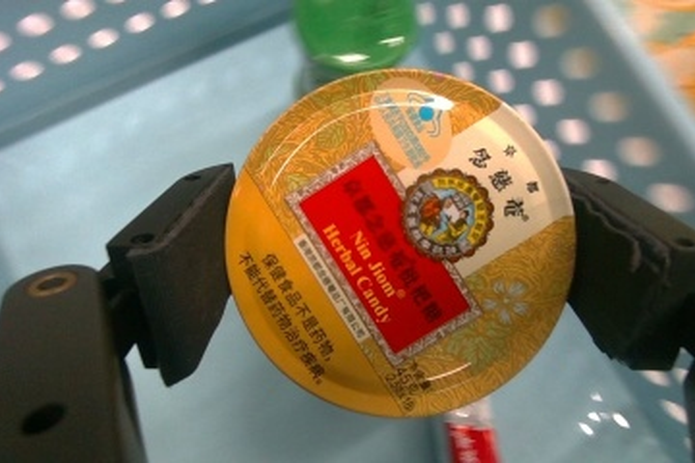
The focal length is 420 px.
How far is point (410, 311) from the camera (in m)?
0.076
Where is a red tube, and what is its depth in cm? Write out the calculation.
Pixel: (470, 440)
Edge pixels: (449, 438), (493, 430)
Size in pixels = sqrt((493 - 449)^2 + (438 - 430)^2) = 45 px
True size ≈ 1.5 cm
Depth = focal length * true size / size in pixels = 420 * 1.5 / 45 = 14.0 cm
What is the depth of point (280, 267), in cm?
7.7
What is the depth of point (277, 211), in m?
0.076
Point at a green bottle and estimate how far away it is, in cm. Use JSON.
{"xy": [354, 31], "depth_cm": 12.8}
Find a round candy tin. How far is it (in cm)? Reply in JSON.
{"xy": [398, 240], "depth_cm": 7.6}
